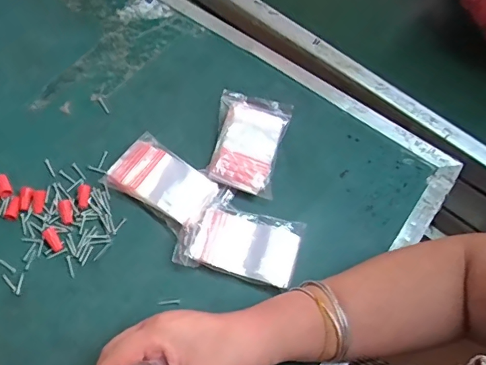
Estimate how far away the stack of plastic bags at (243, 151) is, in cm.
46.9
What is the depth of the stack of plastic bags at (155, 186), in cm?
44.6
